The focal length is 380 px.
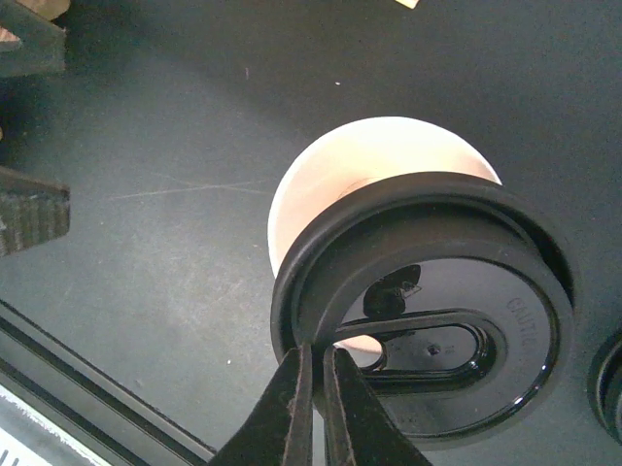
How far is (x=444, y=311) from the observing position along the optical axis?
94 millimetres

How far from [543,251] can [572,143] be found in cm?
16.6

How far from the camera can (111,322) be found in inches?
11.03

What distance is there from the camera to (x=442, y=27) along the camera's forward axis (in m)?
0.230

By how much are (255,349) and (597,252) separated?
8.90 inches

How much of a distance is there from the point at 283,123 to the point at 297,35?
0.186ft

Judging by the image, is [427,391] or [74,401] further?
[74,401]

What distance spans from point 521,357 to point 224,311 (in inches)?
8.02

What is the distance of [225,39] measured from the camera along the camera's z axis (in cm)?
25.0

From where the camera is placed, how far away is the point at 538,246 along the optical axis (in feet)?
0.332

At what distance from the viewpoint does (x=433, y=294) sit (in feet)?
0.303

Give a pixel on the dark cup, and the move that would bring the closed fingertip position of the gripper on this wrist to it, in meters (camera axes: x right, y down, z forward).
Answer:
(442, 233), offset (0.028, -0.033, -0.009)

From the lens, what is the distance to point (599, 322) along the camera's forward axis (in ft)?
0.756

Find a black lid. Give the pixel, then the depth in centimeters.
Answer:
[437,320], 9.4 centimeters

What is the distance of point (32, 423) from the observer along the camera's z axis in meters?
0.296

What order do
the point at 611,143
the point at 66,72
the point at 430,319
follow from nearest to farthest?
1. the point at 430,319
2. the point at 611,143
3. the point at 66,72

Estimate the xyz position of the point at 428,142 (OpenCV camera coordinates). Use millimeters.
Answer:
(42, -32, 133)

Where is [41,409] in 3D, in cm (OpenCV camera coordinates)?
(-20.8, 13.7, 29.4)

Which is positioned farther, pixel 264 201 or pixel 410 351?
pixel 264 201
